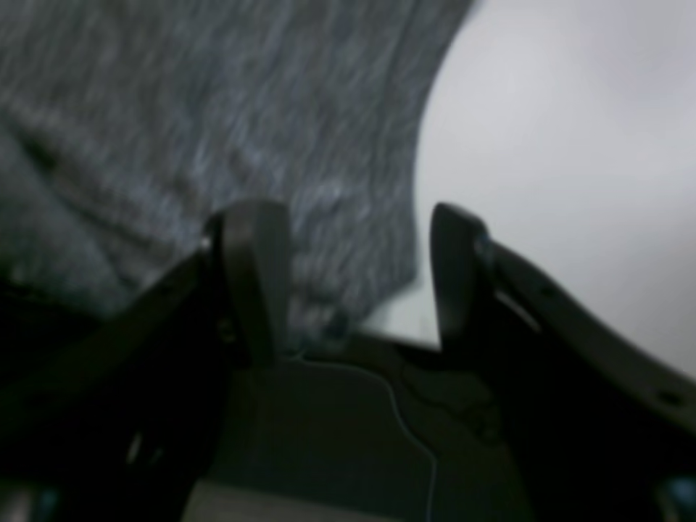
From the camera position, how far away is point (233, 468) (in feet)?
0.50

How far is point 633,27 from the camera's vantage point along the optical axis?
0.17m

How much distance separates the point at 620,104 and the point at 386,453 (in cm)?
17.6

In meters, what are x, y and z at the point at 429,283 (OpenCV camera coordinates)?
(0.034, 0.009, 0.163)

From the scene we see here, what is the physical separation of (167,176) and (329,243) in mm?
68

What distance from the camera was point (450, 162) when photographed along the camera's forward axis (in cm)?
16.3

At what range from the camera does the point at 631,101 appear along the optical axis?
166mm

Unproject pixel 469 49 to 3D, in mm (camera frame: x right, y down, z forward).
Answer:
(51, -88, 164)

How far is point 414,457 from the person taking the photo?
0.517ft

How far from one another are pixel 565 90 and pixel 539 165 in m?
0.04

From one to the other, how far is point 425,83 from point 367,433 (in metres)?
0.14

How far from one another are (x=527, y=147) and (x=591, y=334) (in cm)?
12.2

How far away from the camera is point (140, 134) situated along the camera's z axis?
158 millimetres

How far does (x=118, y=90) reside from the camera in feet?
0.52

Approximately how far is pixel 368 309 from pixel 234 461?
0.254ft

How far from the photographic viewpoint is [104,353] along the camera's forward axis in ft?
0.21

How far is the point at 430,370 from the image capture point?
0.16 m

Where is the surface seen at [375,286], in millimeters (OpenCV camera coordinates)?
(11, 10, 161)
